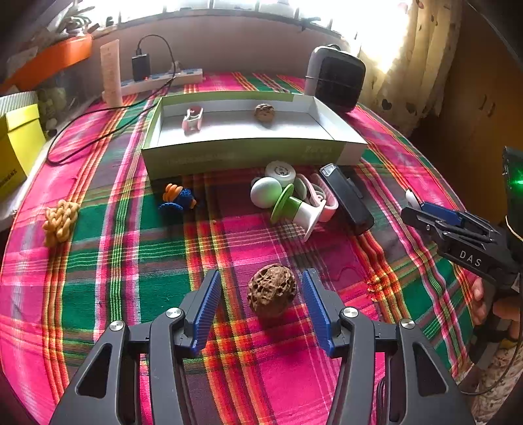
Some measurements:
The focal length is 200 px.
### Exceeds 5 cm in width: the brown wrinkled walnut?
no

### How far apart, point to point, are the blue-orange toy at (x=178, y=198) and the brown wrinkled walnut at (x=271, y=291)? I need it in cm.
roughly 9.5 cm

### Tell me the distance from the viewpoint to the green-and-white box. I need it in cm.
roughly 17.6 cm

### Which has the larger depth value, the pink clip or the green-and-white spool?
the pink clip

